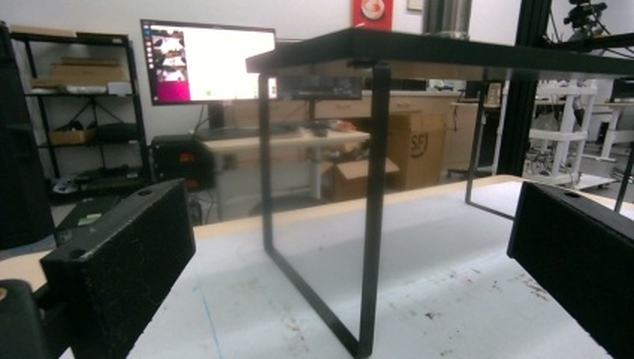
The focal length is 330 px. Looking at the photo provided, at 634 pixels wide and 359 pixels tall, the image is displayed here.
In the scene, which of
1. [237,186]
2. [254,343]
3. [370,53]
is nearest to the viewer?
[370,53]

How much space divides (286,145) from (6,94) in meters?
2.18

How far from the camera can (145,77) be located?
2672 mm

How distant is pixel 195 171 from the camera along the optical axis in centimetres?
262.4

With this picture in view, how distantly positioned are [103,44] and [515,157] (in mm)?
2847

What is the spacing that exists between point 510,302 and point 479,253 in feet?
0.31

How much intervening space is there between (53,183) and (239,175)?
5.722ft

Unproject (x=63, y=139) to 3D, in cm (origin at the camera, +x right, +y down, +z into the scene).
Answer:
(-186.0, -29.7, 235.7)

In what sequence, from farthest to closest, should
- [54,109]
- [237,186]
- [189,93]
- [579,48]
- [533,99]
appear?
[54,109] > [237,186] > [189,93] > [533,99] > [579,48]

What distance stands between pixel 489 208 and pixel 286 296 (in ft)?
1.29

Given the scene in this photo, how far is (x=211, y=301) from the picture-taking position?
0.969 ft

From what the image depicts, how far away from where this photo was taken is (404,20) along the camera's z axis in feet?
11.12

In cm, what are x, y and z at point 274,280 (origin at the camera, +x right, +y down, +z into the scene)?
(-4.4, 10.1, 32.9)

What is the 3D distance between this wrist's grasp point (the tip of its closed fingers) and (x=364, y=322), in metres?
0.14

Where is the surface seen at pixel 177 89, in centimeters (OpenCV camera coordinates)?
(-65.1, -42.3, 149.9)

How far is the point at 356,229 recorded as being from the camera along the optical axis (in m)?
0.24

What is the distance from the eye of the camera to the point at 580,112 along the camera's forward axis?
8.890 feet

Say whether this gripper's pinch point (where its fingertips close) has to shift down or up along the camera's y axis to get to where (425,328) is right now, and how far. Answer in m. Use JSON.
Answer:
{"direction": "down", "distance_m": 0.113}

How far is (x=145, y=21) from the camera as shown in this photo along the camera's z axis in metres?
1.39

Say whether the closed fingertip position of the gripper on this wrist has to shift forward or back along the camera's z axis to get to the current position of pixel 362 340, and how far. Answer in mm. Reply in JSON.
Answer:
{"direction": "forward", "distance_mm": 111}

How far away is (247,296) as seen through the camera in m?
0.30

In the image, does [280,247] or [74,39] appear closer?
[280,247]

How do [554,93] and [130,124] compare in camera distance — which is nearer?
[554,93]

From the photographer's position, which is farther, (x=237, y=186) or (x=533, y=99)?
(x=237, y=186)

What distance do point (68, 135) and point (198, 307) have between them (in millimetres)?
2727

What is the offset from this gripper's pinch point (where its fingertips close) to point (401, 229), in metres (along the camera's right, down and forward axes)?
(0.106, 0.060, 0.334)

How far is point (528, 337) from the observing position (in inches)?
9.97
